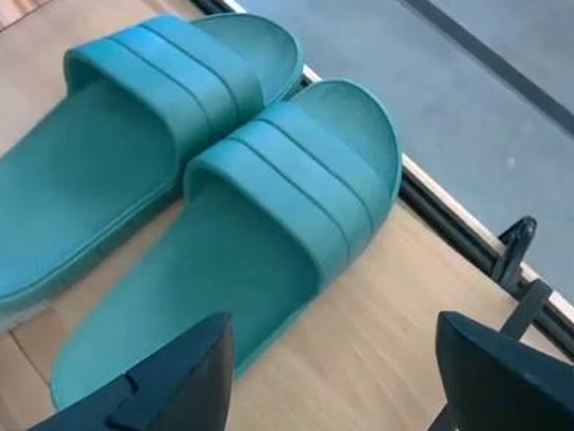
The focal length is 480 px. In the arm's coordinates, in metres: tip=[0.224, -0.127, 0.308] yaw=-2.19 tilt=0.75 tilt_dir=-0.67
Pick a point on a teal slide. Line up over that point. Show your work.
Teal slide: at (293, 185)
Where the gripper would land: (306, 403)
Error right in the picture: about -0.011 m
Error up in the picture: about 0.103 m
Picture right, in the arm's axes = (cos(yaw), sin(yaw)) = (cos(-2.19), sin(-2.19)) = (-0.580, -0.814)
Picture up, in the arm's axes = (-sin(yaw), cos(yaw)) = (0.814, -0.580)
Move = error right * picture right + error up * picture up = -0.011 * (-0.580, -0.814) + 0.103 * (0.814, -0.580) = (0.090, -0.051) m
Target = tip + move = (0.224, -0.127) + (0.090, -0.051) = (0.314, -0.178) m
Length of the move = sqrt(0.090^2 + (-0.051)^2) = 0.103 m
Lined up before moving (within 0.02 m)? 0.103 >= 0.02, so no
